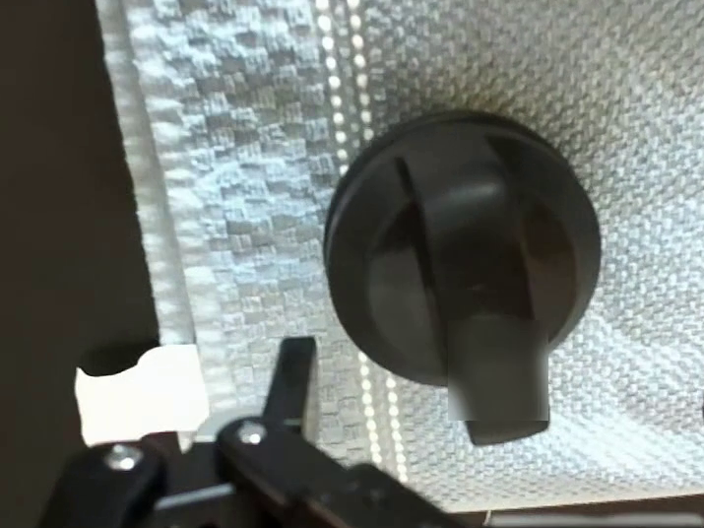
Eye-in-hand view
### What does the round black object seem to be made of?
It seems to be made of plastic.

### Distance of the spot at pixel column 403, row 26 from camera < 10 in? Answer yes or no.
yes

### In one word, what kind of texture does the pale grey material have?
Woven

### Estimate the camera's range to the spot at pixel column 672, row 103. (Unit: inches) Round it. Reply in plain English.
Somewhere near 9 in.

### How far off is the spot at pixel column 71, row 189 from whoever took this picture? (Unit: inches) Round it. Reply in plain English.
9 in or so.

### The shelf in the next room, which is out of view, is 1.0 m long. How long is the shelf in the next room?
The shelf in the next room is 1.0 m long.

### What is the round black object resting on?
A pale grey fabric mat

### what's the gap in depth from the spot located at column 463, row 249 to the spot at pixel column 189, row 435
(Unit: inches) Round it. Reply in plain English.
The spot at pixel column 189, row 435 is farther by 3 in.

